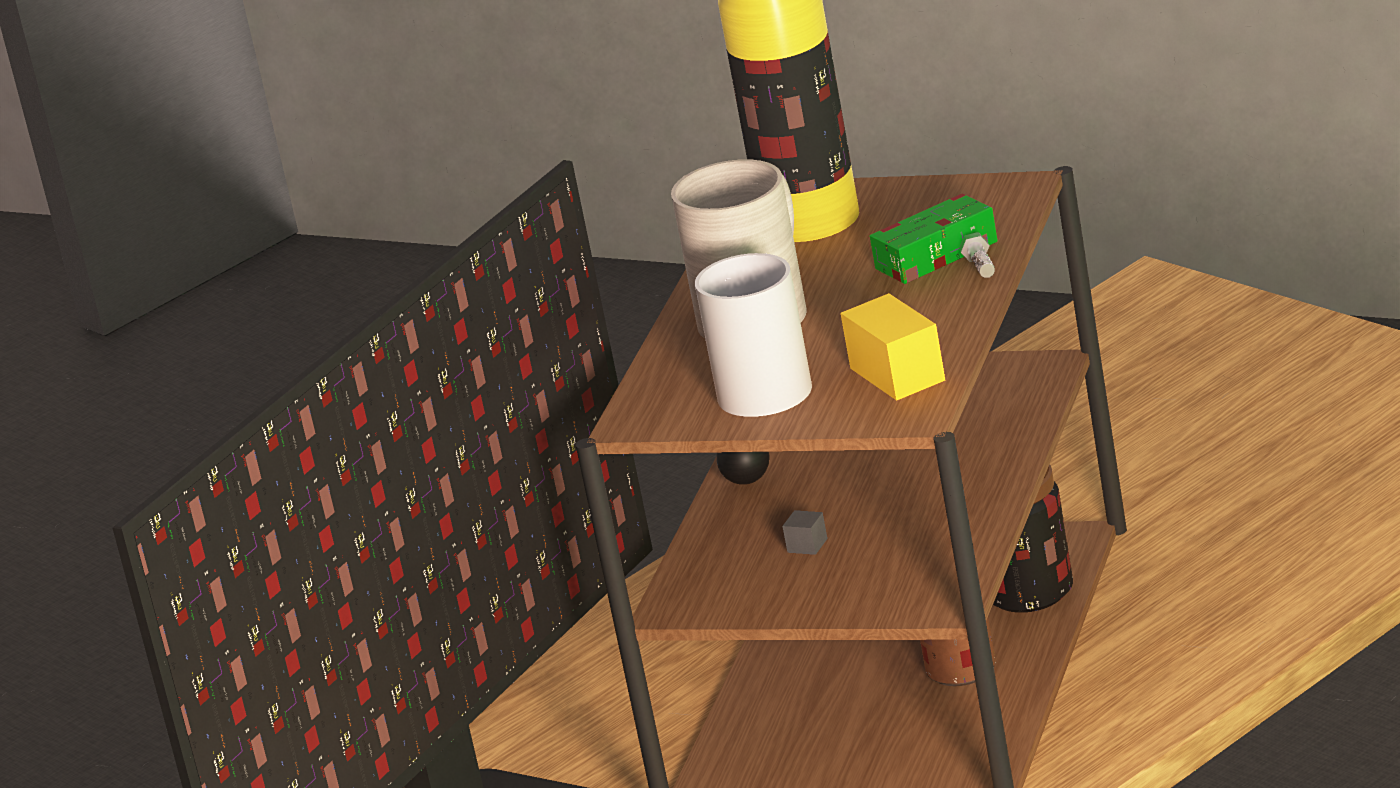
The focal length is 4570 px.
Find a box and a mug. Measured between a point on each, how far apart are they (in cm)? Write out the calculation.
Box: at (930, 238), depth: about 332.4 cm
Mug: at (753, 334), depth: about 315.6 cm
Offset across the image: about 14.9 cm
Depth offset = 332.4 - 315.6 = 16.8 cm
Straight-line distance = sqrt(offset across the image^2 + depth offset^2) = sqrt(14.9^2 + 16.8^2) = 22.5 cm
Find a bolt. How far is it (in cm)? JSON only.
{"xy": [977, 253], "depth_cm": 331.6}
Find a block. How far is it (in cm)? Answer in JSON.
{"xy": [893, 346], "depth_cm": 315.5}
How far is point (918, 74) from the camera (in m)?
5.64
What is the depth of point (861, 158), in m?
5.74
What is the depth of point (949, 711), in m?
3.39
